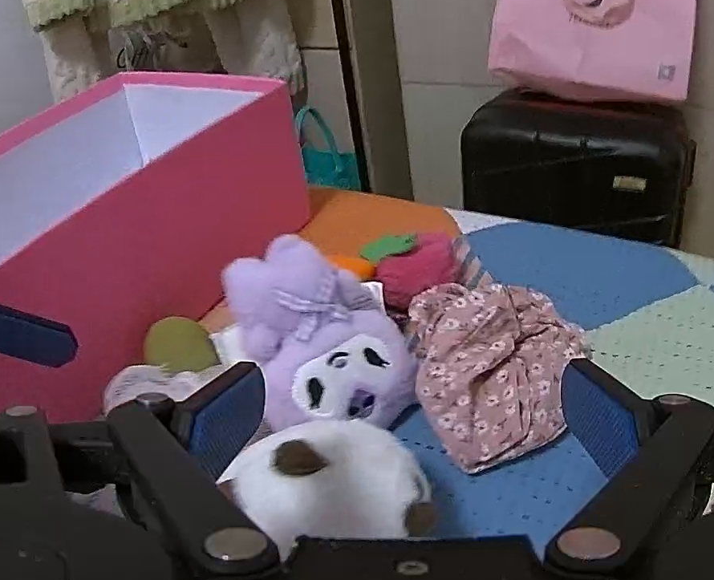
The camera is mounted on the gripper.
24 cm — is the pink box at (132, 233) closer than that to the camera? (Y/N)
N
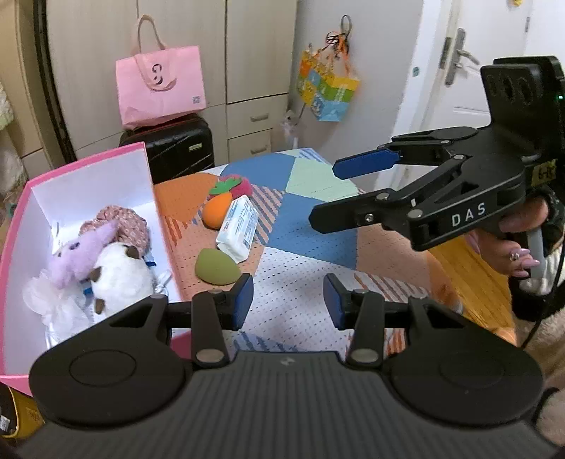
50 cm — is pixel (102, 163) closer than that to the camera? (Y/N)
Y
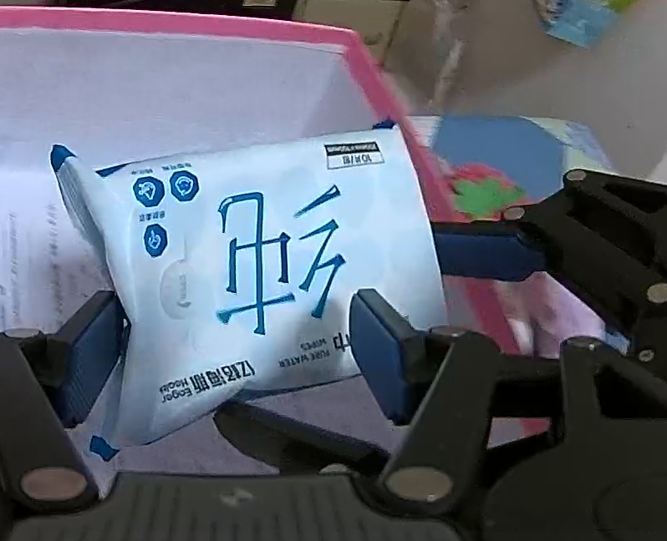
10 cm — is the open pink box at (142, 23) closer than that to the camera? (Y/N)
N
